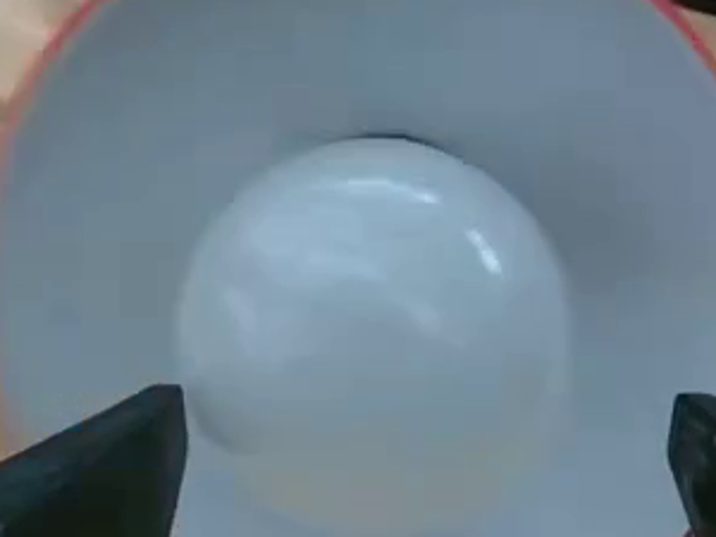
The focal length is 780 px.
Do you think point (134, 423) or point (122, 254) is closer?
point (134, 423)

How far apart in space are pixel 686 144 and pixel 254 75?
0.07 m

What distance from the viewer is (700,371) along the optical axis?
12.3 centimetres

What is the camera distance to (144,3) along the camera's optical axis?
120 millimetres

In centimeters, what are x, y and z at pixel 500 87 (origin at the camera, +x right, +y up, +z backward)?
(2.3, 2.9, -12.7)

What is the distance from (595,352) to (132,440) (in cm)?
8.1

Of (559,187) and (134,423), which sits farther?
(559,187)

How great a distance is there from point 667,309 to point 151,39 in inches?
3.68

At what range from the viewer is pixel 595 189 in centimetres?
12.8

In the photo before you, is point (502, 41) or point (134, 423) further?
point (502, 41)

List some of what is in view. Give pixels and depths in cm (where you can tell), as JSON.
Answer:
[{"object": "shade", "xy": [63, 99], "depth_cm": 12.7}, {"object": "white lightbulb", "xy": [373, 325]}]

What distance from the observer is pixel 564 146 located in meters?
0.13

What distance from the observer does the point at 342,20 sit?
0.12 metres

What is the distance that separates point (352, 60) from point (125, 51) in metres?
0.04

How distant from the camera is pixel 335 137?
0.443 feet

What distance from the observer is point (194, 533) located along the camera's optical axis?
0.13 metres

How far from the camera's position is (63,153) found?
0.13 m

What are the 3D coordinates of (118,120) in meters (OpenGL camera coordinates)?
(-0.040, 0.025, -0.130)
